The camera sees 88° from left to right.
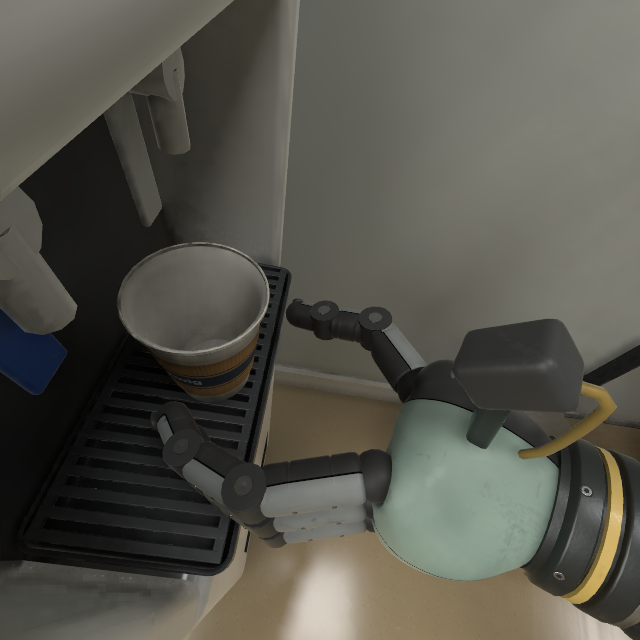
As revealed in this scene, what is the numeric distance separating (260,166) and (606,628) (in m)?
1.187

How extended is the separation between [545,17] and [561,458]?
401mm

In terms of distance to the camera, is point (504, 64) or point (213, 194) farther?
point (504, 64)

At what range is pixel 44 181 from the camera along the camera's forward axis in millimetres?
161

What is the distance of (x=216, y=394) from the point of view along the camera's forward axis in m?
0.217

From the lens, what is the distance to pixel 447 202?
1.535 ft

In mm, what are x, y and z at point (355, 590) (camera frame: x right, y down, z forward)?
(78, 594, 722)

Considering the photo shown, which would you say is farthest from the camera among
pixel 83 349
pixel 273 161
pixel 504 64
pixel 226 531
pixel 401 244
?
pixel 401 244

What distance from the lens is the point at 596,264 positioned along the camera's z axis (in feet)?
1.733

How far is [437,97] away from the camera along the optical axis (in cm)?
36.7

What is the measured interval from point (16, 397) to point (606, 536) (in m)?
0.255

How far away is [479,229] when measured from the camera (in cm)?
49.8

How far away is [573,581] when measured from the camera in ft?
0.359

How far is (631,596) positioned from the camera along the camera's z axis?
0.102 m

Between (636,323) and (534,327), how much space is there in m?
0.778

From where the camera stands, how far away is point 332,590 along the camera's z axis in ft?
2.348

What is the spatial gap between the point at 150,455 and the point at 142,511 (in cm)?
3.7

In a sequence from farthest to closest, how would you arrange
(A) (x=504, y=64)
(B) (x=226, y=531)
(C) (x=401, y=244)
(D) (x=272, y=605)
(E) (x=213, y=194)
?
1. (D) (x=272, y=605)
2. (C) (x=401, y=244)
3. (A) (x=504, y=64)
4. (E) (x=213, y=194)
5. (B) (x=226, y=531)

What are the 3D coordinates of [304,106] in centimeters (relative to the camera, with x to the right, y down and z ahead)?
(-1.8, -25.2, 38.8)

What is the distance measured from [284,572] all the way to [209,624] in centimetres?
16.6

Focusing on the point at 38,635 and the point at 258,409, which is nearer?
the point at 38,635

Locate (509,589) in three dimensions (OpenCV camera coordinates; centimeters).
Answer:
(44.1, 62.7, 76.5)

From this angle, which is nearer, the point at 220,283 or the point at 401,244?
the point at 220,283
